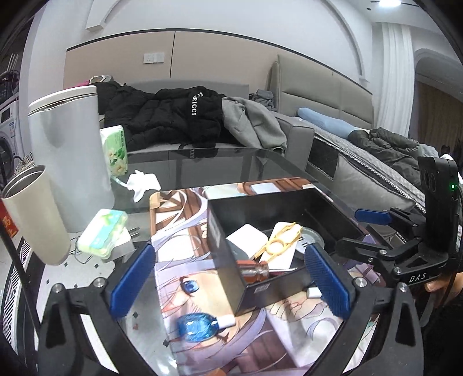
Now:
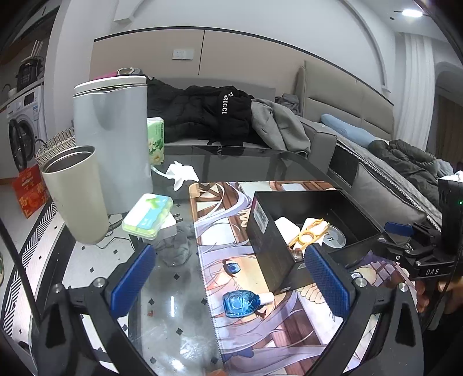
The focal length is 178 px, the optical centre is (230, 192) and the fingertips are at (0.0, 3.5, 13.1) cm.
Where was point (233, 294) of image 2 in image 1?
[188, 317]
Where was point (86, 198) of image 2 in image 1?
[43, 220]
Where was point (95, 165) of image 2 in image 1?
[46, 185]
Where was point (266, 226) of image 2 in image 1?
[219, 240]
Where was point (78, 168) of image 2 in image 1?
[30, 190]
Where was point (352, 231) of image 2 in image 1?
[330, 233]
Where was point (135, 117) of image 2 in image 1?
[85, 130]
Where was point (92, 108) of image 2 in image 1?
[41, 127]
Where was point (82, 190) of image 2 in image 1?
[37, 212]
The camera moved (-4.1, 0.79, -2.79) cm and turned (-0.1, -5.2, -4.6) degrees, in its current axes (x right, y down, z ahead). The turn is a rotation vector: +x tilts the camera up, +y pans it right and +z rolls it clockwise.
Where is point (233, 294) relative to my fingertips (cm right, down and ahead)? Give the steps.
Match in image 1: (188, 317)
Lens distortion: too large to triangulate
Depth ≈ 16.9 cm
Right of the camera ≈ 0.3 cm
Down from the camera ≈ 11.0 cm
Offset = (right, down, depth) - fingertips = (0.3, 11.0, 16.9) - (0.0, 3.5, 13.1) = (0.3, 7.5, 3.8) cm
Between the fingers? no
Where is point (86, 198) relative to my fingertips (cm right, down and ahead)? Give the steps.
Match in image 1: (43, 220)
Lens distortion: too large to triangulate
Depth ≈ 17.2 cm
Right of the camera ≈ -18.3 cm
Down from the camera ≈ 0.8 cm
Offset = (right, down, depth) - fingertips = (-18.3, 0.8, 17.2) - (0.0, 3.5, 13.1) = (-18.3, -2.7, 4.1) cm
Between the fingers? no
